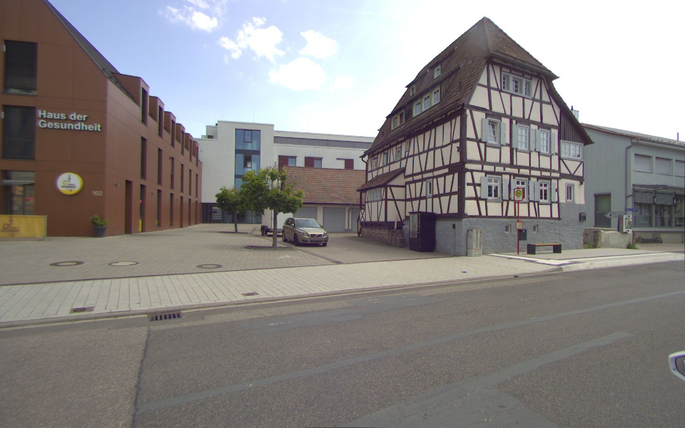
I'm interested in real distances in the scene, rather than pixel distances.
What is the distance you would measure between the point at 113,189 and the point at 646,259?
1008 inches

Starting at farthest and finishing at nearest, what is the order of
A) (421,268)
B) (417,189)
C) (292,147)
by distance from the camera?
(292,147)
(417,189)
(421,268)

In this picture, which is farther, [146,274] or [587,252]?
[587,252]

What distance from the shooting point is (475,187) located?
16.3 m

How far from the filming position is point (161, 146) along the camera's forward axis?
1046 inches

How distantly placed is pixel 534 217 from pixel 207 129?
1491 inches

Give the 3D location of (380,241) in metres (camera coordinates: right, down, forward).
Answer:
(1.99, 1.35, 20.00)

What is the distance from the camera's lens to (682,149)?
31.4 meters

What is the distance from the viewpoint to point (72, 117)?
16.7 meters

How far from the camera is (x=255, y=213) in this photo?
44490 mm

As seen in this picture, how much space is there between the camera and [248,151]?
151ft

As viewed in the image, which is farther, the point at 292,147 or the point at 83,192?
the point at 292,147

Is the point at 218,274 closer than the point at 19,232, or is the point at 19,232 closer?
the point at 218,274

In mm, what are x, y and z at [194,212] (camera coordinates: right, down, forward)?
(-17030, -475, 39851)

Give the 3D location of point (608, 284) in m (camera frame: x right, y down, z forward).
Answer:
(6.49, 1.62, 8.67)

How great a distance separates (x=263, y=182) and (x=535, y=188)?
1385 cm

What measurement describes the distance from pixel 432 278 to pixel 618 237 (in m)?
19.2

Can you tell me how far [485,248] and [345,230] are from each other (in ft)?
43.0

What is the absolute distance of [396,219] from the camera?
21.0 m

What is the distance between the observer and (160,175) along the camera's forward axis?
1034 inches

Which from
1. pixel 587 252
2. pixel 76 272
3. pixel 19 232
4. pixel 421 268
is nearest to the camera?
pixel 76 272

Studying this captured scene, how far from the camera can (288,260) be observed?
1159 centimetres

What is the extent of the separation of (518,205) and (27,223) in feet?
71.3
